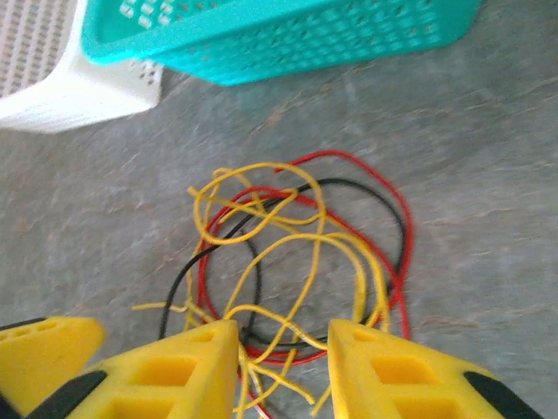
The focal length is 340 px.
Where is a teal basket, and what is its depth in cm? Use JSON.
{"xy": [353, 34], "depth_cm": 19.2}
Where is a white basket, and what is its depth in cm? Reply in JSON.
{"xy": [53, 91], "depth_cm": 24.0}
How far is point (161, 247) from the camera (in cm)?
29.9
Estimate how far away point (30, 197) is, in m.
0.432
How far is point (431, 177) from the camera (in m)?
0.202
